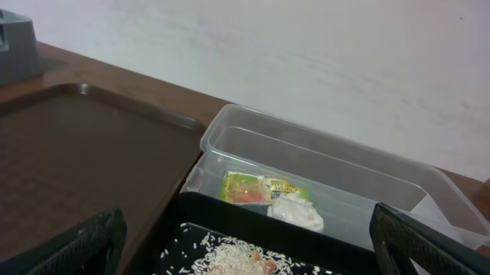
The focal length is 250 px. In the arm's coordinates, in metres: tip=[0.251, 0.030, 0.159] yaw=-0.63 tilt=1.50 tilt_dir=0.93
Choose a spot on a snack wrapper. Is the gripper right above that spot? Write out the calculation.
Snack wrapper: pixel (259, 187)
Going straight down, the gripper lands: below the image
Offset right in the image ≈ 0.043 m
Offset up in the image ≈ 0.159 m
Image right, in the arm's axes = (cos(yaw), sin(yaw)) = (cos(-0.63), sin(-0.63)) = (0.808, -0.589)
Image up, in the arm's axes = (-sin(yaw), cos(yaw)) = (0.589, 0.808)
Move = offset right · image right + offset up · image up = 0.043 · (0.808, -0.589) + 0.159 · (0.589, 0.808) = (0.128, 0.103) m
Target = tip + move = (0.251, 0.030) + (0.128, 0.103) = (0.379, 0.133) m
Length of the move = √(0.128² + 0.103²) = 0.164 m
Lined up (within 0.02 m)? 0.164 ≥ 0.02, so no
